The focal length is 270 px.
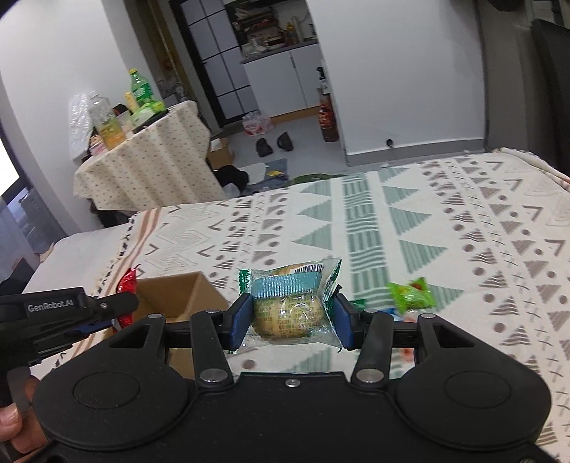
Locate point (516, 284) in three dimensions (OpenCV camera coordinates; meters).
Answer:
(0.313, 0.070, 0.268)

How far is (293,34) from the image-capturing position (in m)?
2.284

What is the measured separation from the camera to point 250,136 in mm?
2525

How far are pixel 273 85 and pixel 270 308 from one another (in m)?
2.702

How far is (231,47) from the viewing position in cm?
249.1

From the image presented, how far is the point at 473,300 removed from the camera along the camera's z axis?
0.284m

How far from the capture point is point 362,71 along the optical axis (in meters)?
1.177

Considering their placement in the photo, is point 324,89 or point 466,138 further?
point 324,89

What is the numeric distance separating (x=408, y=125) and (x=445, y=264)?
128.4 centimetres

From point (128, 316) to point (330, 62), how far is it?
4.659 feet

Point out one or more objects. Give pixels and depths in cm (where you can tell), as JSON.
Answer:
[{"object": "box", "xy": [178, 296], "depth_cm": 37.3}, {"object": "cloth-covered table", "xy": [149, 167], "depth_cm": 79.0}, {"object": "green candy", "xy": [411, 296], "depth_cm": 30.0}, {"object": "clear-wrapped yellow cake", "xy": [288, 306]}]

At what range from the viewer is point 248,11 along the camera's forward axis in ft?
6.945

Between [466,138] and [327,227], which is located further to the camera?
[466,138]

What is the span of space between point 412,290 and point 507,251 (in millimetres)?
185

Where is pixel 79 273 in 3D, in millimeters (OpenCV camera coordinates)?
(-708, 130, 664)

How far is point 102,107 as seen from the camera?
643mm

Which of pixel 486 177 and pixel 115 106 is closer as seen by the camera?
pixel 486 177

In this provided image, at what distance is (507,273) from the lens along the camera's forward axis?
11.26 inches
